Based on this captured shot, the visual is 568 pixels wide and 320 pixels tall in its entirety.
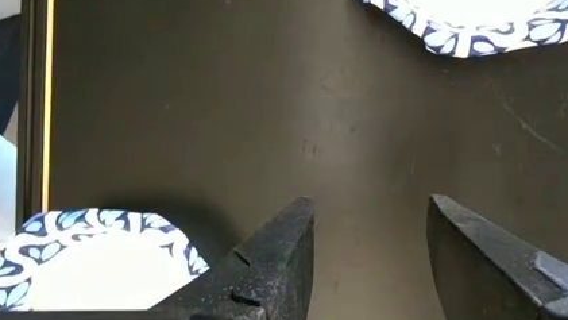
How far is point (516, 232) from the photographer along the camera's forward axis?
0.268 meters

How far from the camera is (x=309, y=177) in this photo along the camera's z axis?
11.70 inches

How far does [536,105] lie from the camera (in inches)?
10.37

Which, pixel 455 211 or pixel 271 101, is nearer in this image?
pixel 455 211

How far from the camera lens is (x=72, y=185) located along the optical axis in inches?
13.21

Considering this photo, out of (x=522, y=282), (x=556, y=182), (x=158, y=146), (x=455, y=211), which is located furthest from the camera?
(x=158, y=146)

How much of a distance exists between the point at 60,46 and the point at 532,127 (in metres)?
0.335

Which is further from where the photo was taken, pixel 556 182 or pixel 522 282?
pixel 556 182

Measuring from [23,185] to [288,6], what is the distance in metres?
0.232

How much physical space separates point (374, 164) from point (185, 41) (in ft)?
0.515

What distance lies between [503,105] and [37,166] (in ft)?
1.084

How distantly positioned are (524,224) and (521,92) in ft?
0.282

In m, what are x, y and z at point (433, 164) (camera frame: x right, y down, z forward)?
(0.099, 0.003, 0.279)

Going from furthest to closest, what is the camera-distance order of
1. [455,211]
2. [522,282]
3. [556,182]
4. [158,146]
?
[158,146], [556,182], [455,211], [522,282]

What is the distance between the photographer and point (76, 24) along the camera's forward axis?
33.3 centimetres

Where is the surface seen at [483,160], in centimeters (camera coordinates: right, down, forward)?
(13.0, 0.0, 27.1)

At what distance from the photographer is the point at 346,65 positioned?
29.0 cm

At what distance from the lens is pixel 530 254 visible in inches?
2.79

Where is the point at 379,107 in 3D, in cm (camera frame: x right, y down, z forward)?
(6.4, -3.5, 28.6)

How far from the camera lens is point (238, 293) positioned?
6.2 cm

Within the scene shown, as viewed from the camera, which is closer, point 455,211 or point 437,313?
point 455,211

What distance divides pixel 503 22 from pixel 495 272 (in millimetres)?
231

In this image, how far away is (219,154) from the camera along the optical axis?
31.1cm
